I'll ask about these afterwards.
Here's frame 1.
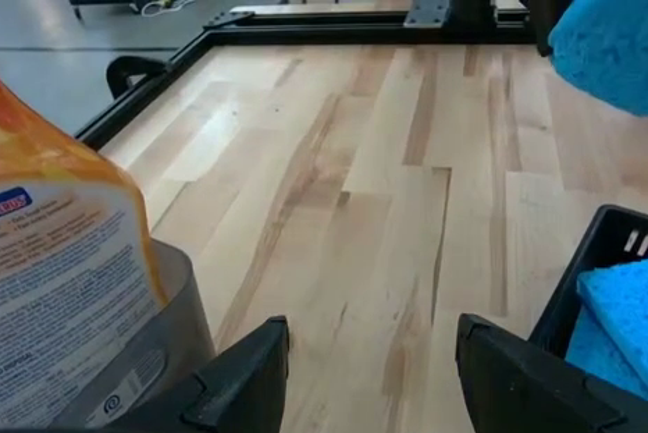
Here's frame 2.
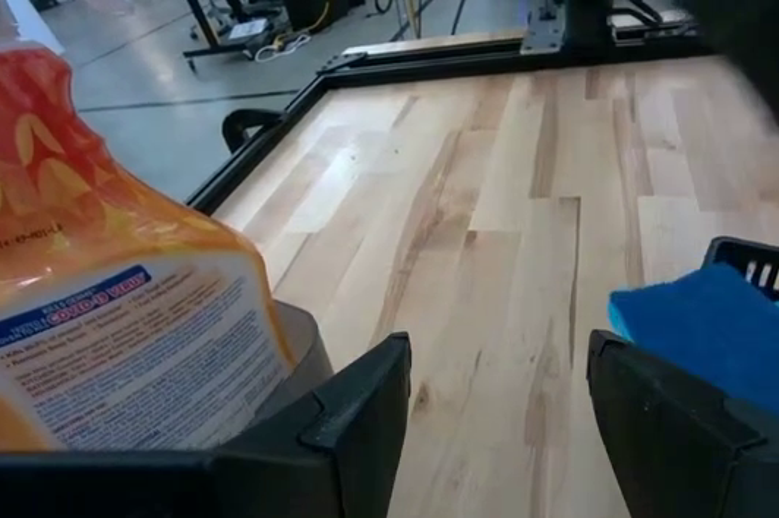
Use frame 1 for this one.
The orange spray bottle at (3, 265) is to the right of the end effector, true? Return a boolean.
false
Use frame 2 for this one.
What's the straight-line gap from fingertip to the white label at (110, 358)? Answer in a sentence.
The Euclidean distance from the gripper fingertips to the white label at (110, 358) is 139 mm.
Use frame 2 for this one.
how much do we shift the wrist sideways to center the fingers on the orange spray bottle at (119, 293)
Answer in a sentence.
Seen from the wrist camera, the orange spray bottle at (119, 293) is offset from the fingertips by 125 mm to the left.
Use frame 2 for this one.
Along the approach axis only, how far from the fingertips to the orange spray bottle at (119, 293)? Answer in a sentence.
The along-axis distance from the fingertips to the orange spray bottle at (119, 293) works out to 49 mm.
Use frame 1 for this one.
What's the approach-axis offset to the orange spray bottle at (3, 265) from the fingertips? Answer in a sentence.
Along where the gripper points, the separation between its tips and the orange spray bottle at (3, 265) is 50 mm.
